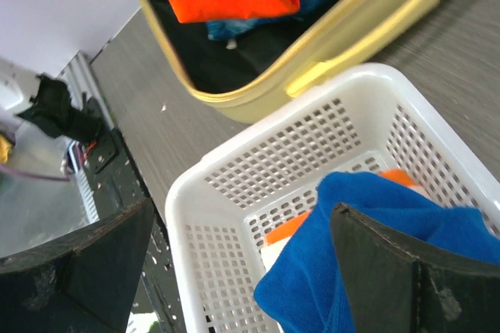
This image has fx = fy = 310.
Could you work out how the white perforated basket @ 362,124 must move to reach the blue towel @ 300,295, in terms of the camera's left/right, up/down and forward/back? Measure in cm. Count left and up and forward as positive.
=> [7.3, -15.5, -5.1]
is the cloth @ 226,29 down or up from the white perforated basket @ 362,124 in the photo? one word answer
=> up
Thinking about the cloth @ 226,29, would the blue towel @ 300,295 need to go farther away from the camera or closer to the camera to end up in the same spot?
=> farther
